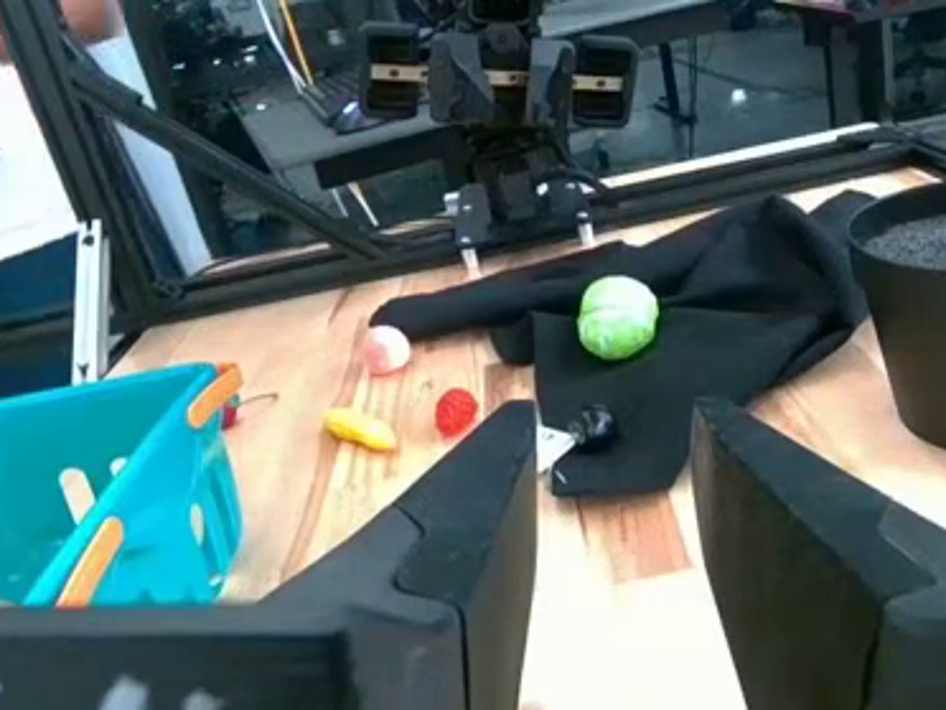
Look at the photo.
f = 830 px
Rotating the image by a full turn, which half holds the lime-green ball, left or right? right
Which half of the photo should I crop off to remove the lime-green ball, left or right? right
